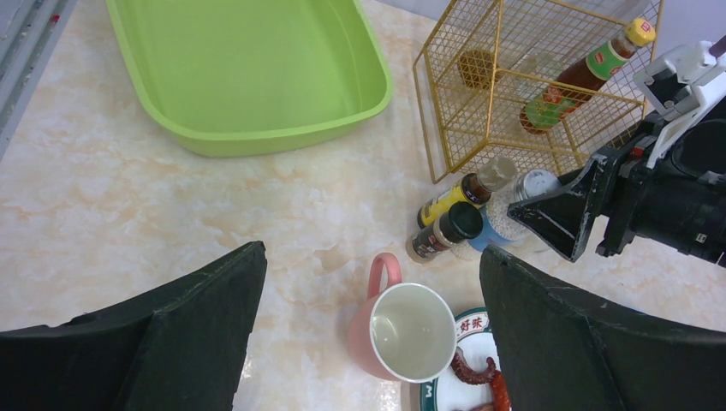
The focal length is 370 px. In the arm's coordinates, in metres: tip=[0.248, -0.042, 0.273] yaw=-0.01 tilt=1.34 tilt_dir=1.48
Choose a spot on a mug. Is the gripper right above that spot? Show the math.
Mug: at (401, 331)
Where the gripper would land: (280, 333)
Gap right in the picture ≈ 0.121 m
Gap up in the picture ≈ 0.004 m
Picture right, in the arm's axes = (cos(yaw), sin(yaw)) = (cos(-0.01), sin(-0.01)) = (1.000, -0.010)
Picture up, in the arm's axes = (-sin(yaw), cos(yaw)) = (0.010, 1.000)
Move = gap right × picture right + gap up × picture up = 0.121 × (1.000, -0.010) + 0.004 × (0.010, 1.000) = (0.121, 0.003) m
New position = tip + move = (0.248, -0.042) + (0.121, 0.003) = (0.369, -0.039) m
Length of the move = √(0.121² + 0.003²) = 0.121 m
Lined up (within 0.02 m)? 0.121 ≥ 0.02, so no
